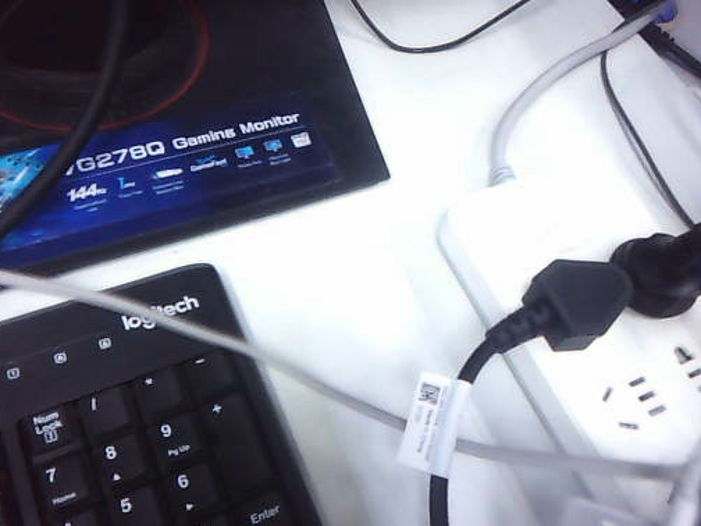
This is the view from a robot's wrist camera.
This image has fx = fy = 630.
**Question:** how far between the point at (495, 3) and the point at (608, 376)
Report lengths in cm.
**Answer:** Approximately 26.3 centimeters.

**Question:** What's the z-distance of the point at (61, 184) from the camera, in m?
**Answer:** The point at (61, 184) sits about 0.289 meters away.

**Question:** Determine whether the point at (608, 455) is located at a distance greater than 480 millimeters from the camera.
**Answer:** No

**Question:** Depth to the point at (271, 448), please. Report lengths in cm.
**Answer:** About 23.1 centimeters from the camera.

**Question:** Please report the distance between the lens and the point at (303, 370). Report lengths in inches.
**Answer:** Its depth is about 10.5 inches.

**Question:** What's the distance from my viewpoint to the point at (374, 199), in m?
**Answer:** The point at (374, 199) sits about 0.318 meters away.

